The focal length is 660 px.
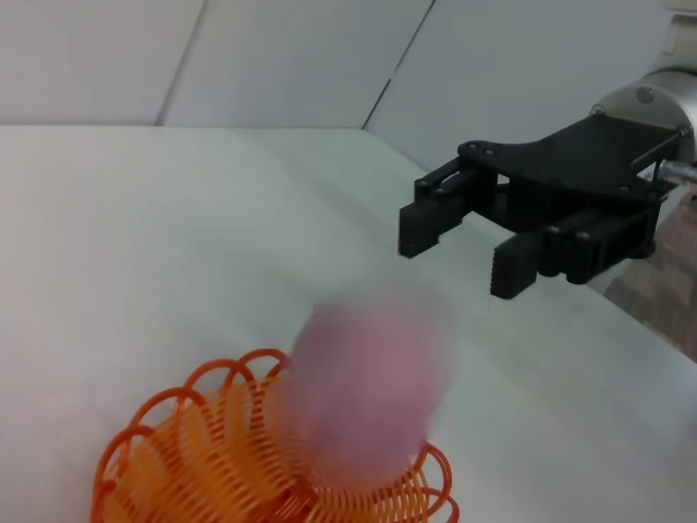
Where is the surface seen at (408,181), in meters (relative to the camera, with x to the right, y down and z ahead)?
(0.081, -0.100, 0.796)

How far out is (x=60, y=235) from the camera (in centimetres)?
38.1

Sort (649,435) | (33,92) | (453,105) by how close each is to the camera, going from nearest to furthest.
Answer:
(33,92)
(649,435)
(453,105)

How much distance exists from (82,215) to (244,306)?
11.3 centimetres

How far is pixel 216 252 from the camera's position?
1.468ft

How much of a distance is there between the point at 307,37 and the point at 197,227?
286 mm

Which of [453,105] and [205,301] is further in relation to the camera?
[453,105]

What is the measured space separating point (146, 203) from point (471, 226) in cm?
41.8

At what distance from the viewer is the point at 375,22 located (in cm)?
73.7

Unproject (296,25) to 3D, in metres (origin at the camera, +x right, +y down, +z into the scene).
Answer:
(-0.042, -0.226, 0.631)

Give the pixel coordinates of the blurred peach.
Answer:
[365,381]

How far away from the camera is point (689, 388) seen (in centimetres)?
66.8

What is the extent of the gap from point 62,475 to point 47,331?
0.082 m

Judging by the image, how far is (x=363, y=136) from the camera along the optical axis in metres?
0.857

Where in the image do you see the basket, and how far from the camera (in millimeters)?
(186, 463), 260 millimeters

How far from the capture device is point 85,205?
1.373 feet

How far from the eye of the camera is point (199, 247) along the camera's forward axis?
1.452ft

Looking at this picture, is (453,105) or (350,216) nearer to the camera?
(350,216)

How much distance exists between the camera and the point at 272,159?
0.639 m
